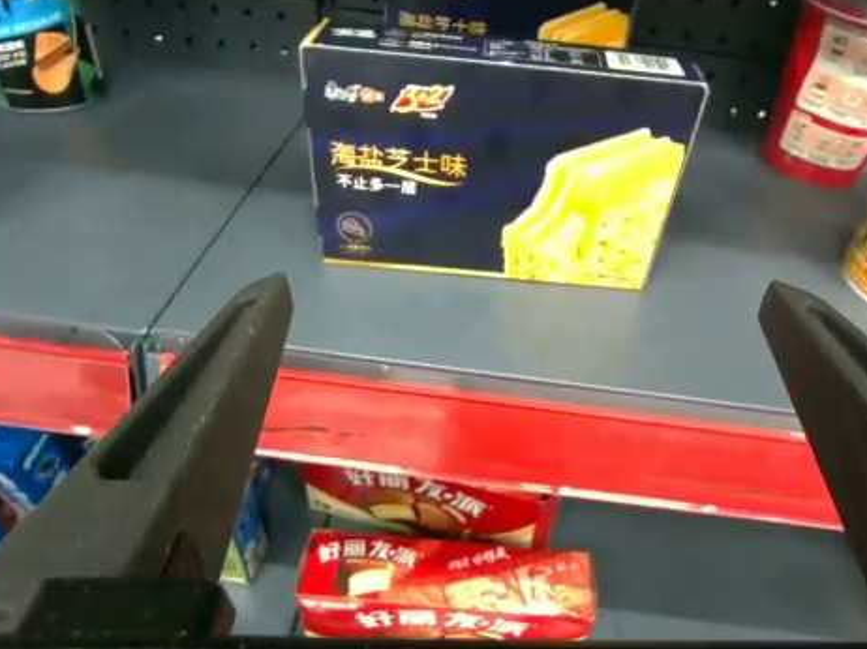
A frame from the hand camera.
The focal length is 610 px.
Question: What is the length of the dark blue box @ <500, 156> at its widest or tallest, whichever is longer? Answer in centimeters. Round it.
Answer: 16 centimeters.

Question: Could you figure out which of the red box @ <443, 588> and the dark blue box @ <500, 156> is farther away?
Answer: The red box.

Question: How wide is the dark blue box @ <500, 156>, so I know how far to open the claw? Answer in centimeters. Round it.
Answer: 10 centimeters.

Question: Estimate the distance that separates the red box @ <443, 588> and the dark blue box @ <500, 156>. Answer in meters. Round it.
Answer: 0.37 meters.

